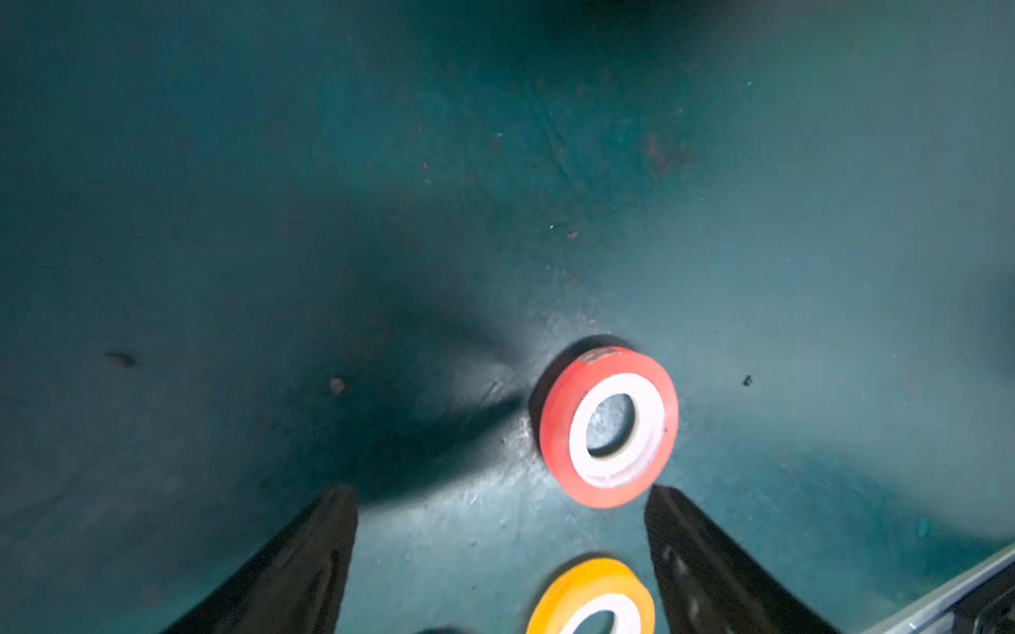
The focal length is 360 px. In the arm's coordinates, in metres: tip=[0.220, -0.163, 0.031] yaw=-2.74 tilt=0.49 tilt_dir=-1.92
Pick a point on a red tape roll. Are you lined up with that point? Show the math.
Red tape roll: pixel (557, 417)
Going straight down, the gripper lands at: (481, 468)
Offset right in the picture ≈ 0.025 m
Offset up in the picture ≈ 0.015 m
Picture right, in the arm's axes = (cos(yaw), sin(yaw)) = (cos(-2.74), sin(-2.74)) = (-0.920, -0.391)
Picture up, in the arm's axes = (-sin(yaw), cos(yaw)) = (0.391, -0.920)
Move = offset right × picture right + offset up × picture up = 0.025 × (-0.920, -0.391) + 0.015 × (0.391, -0.920) = (-0.017, -0.024) m
Goal = tip + move = (0.220, -0.163) + (-0.017, -0.024) = (0.203, -0.187) m
Length of the move = √((-0.017)² + (-0.024)²) = 0.029 m
Lined up (within 0.02 m)? 0.029 ≥ 0.02, so no
